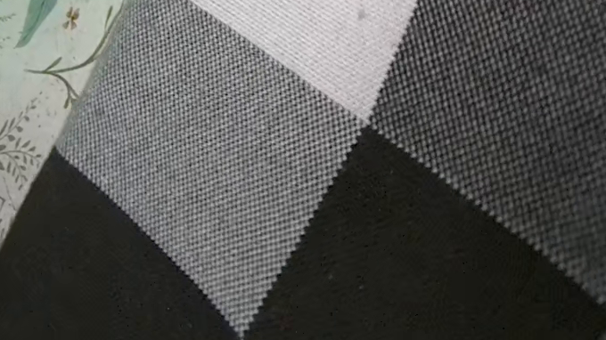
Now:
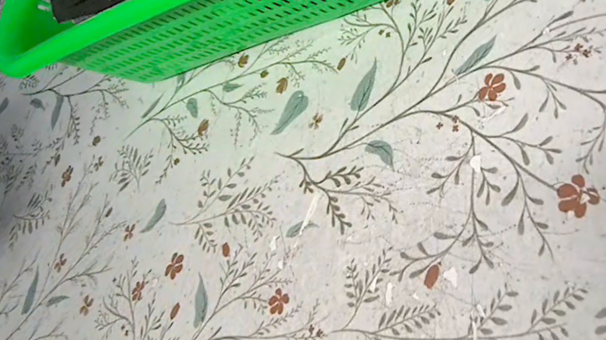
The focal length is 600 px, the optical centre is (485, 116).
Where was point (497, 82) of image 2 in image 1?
out of view
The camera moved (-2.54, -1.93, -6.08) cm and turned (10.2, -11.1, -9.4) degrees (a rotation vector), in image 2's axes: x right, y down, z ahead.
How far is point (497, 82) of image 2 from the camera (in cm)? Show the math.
In image 1: out of view, so can't triangulate
Estimated depth ≈ 32.5 cm
